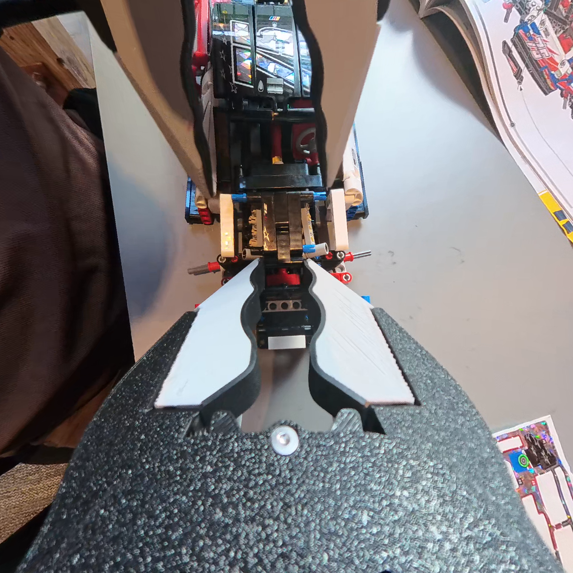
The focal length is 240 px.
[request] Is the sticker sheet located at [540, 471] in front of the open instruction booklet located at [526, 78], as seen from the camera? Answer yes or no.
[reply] yes
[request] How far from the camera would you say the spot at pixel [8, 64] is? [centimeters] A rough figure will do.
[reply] Roughly 18 centimeters.
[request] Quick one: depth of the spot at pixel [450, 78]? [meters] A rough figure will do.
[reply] Maybe 0.23 meters.
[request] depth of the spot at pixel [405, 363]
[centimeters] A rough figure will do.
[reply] Around 7 centimeters.
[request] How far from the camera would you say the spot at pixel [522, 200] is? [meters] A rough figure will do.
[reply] Around 0.21 meters.
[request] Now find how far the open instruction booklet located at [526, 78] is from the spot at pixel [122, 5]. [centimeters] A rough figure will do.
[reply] It's about 32 centimeters.
